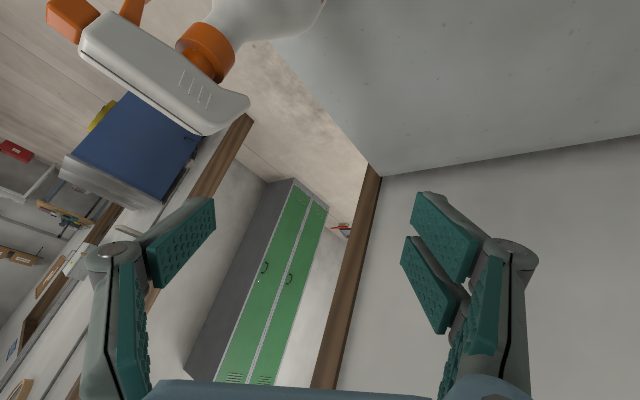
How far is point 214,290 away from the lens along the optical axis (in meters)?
2.265

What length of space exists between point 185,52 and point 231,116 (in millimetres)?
45

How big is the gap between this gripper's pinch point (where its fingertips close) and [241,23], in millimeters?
159

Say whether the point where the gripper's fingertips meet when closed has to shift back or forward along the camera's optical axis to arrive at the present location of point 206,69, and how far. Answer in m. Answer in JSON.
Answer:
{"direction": "forward", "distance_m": 0.033}

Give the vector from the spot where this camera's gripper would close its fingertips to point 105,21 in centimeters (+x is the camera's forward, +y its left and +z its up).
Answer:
(-0.6, 10.0, 10.1)

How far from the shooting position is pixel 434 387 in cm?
36.0

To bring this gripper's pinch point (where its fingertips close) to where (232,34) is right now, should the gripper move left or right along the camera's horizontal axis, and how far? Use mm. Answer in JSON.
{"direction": "left", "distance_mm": 56}

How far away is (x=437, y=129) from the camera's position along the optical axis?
0.441 metres

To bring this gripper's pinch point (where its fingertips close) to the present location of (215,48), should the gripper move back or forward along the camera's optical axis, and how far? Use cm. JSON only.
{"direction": "forward", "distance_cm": 3.2}

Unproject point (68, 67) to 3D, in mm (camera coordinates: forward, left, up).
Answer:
(2033, 2016, 1062)

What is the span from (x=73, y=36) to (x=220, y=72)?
71mm

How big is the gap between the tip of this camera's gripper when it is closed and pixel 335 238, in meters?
3.505

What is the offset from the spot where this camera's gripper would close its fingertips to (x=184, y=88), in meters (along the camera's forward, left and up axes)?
(0.020, 0.076, 0.080)

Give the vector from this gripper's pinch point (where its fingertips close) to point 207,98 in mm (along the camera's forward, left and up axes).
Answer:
(30, 67, 78)

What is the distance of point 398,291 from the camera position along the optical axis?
463mm

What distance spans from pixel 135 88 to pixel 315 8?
0.180 meters

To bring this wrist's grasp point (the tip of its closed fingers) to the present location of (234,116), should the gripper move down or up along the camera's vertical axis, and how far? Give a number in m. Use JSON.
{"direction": "up", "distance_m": 0.071}

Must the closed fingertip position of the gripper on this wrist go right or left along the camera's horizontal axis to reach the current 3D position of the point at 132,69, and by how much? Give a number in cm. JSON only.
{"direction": "left", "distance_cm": 9.3}

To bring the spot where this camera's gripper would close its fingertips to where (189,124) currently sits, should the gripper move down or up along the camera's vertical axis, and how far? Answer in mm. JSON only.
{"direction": "up", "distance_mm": 63}

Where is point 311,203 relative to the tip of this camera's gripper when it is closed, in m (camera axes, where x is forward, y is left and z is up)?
(2.508, 0.084, -0.022)
